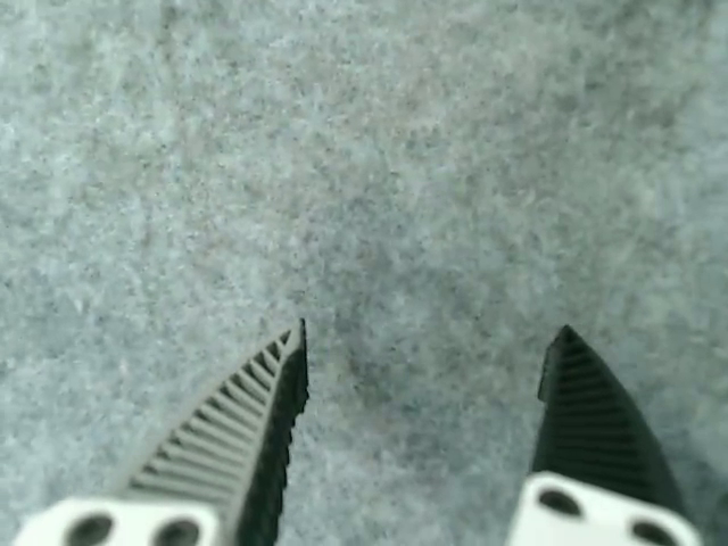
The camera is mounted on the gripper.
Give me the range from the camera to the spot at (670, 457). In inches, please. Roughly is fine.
Approx. 5 inches.

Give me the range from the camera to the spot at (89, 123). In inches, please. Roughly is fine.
Approx. 5 inches.

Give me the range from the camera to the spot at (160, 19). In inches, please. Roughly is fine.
Approx. 5 inches.

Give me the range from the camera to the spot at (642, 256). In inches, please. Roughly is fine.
Approx. 5 inches.

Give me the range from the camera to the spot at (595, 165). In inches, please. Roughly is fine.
Approx. 5 inches.

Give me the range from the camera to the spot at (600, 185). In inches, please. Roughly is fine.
Approx. 5 inches.

